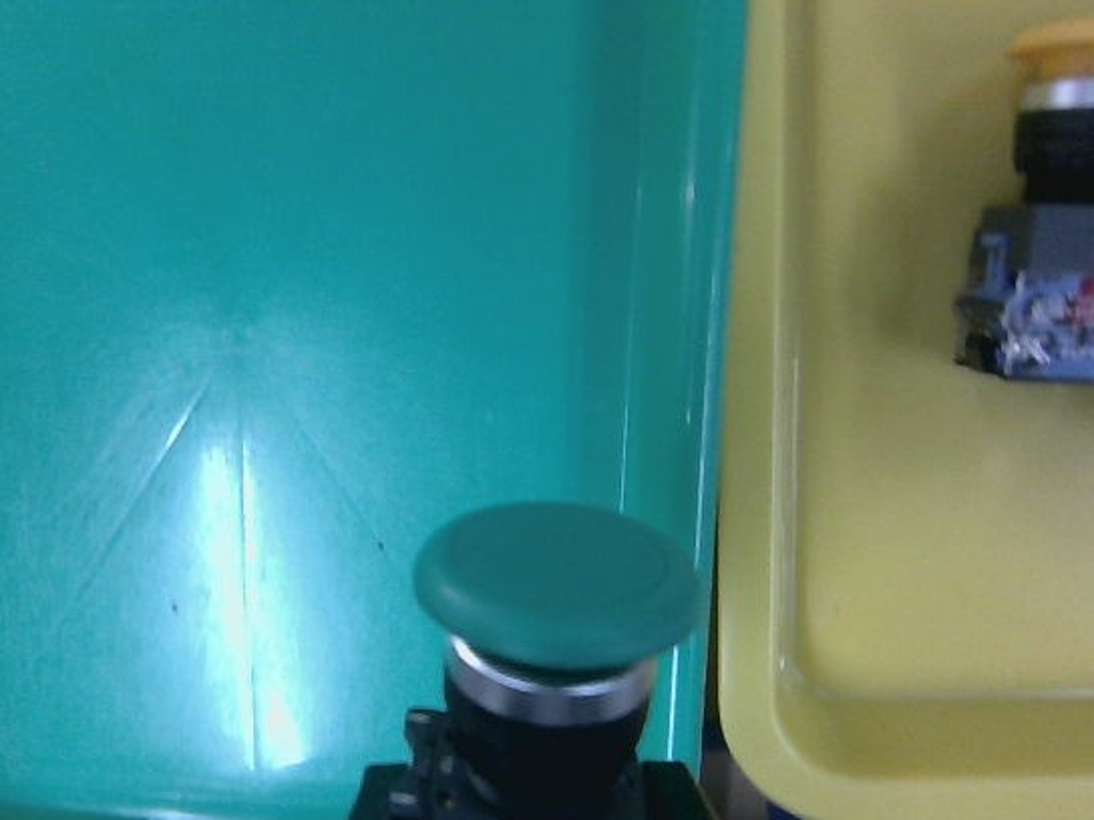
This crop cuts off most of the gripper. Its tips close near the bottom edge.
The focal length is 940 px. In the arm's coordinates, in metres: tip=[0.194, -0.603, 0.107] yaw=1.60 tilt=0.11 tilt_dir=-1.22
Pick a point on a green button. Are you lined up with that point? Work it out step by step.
Green button: pixel (558, 585)
Where the gripper would land: (523, 818)
Error right in the image ~ 0.005 m
Error up in the image ~ 0.047 m
Image right, in the arm's axes = (cos(yaw), sin(yaw)) = (cos(1.60), sin(1.60)) = (-0.029, 1.000)
Image up, in the arm's axes = (-sin(yaw), cos(yaw)) = (-1.000, -0.029)
Move = error right * image right + error up * image up = 0.005 * (-0.029, 1.000) + 0.047 * (-1.000, -0.029) = (-0.047, 0.004) m
Target = tip + move = (0.194, -0.603) + (-0.047, 0.004) = (0.147, -0.599) m
Distance to move = sqrt((-0.047)**2 + 0.004**2) = 0.047 m
Lined up (within 0.02 m)? 0.047 >= 0.02, so no
